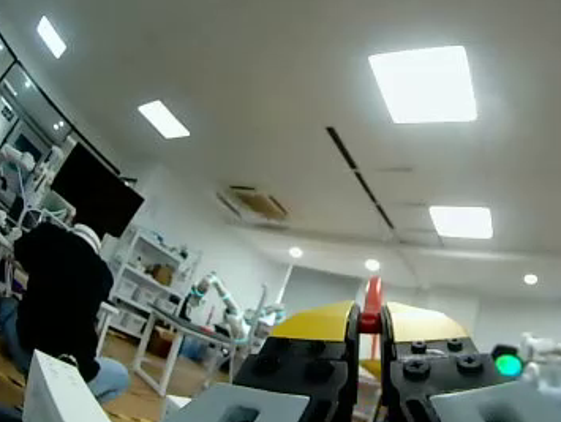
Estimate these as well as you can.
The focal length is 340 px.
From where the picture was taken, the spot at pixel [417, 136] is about 2.28m away.
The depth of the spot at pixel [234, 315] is 2.88m.
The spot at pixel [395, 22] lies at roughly 1.54m from the camera.
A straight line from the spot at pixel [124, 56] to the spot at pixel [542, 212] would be 4.42m long.
